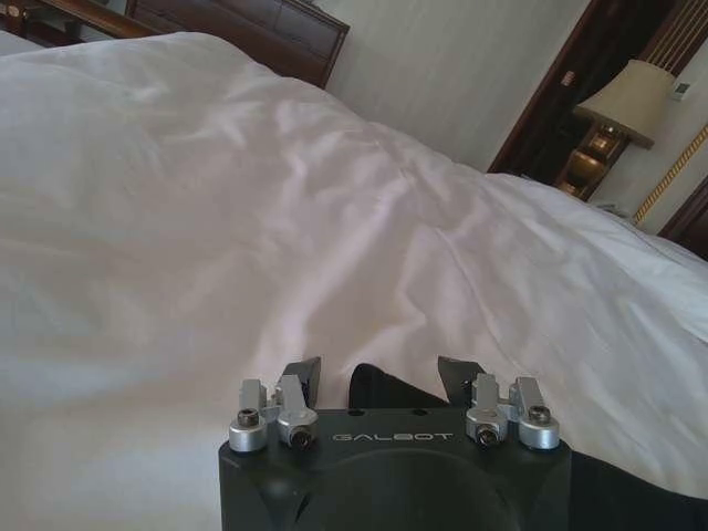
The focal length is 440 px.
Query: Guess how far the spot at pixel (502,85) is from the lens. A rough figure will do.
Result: Roughly 332cm.
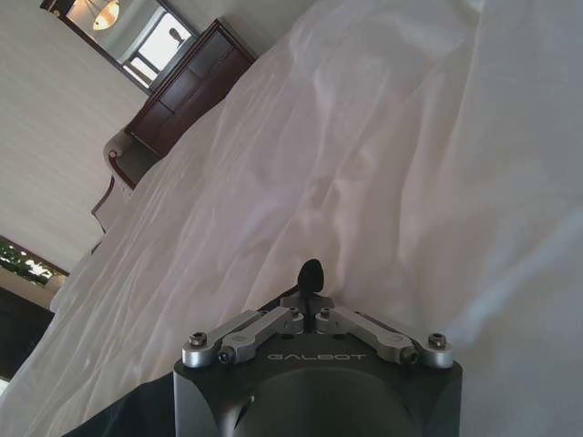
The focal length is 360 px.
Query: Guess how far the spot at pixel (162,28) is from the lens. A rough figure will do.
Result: Roughly 293cm.
